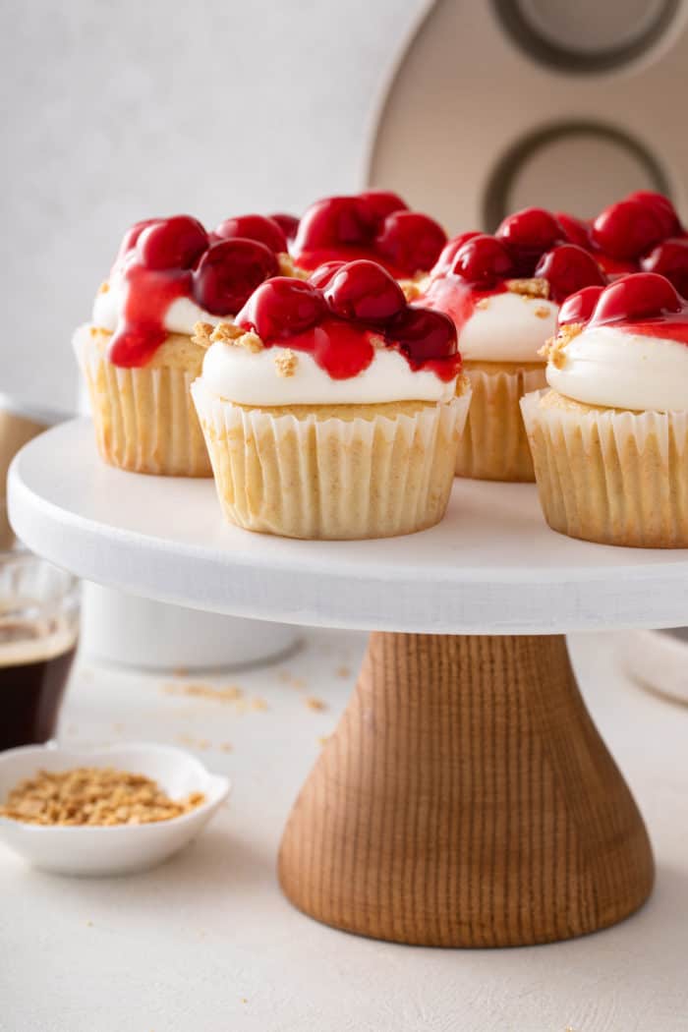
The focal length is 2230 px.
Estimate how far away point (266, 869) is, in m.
0.65
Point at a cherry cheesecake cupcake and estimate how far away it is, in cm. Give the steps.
Location: (332, 408)
Opposite edges: (314, 273), (351, 538)
Size in the image = √((351 − 314)² + (538 − 273)²) = 268 px
Real size ≈ 6.7 cm
Depth = focal length × real size ÷ size in the image = 2230 × 6.7 ÷ 268 = 55.8 cm
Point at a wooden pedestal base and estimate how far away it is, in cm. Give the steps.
Location: (465, 801)
Opposite edges: (301, 791), (639, 813)
Size in the image = √((639 − 301)² + (813 − 791)²) = 339 px
Real size ≈ 9.2 cm
Depth = focal length × real size ÷ size in the image = 2230 × 9.2 ÷ 339 = 60.5 cm
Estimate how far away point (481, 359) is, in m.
0.62
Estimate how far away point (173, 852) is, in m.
0.65
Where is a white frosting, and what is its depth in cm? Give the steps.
Location: (315, 380)
Opposite edges: (204, 372), (454, 387)
Size in the image = √((454 − 204)² + (387 − 372)²) = 250 px
Real size ≈ 6.2 cm
Depth = focal length × real size ÷ size in the image = 2230 × 6.2 ÷ 250 = 55.3 cm
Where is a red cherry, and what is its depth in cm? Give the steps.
Location: (283, 309)
Opposite edges: (235, 320), (324, 298)
Size in the image = √((324 − 235)² + (320 − 298)²) = 92 px
Real size ≈ 2.2 cm
Depth = focal length × real size ÷ size in the image = 2230 × 2.2 ÷ 92 = 53.3 cm
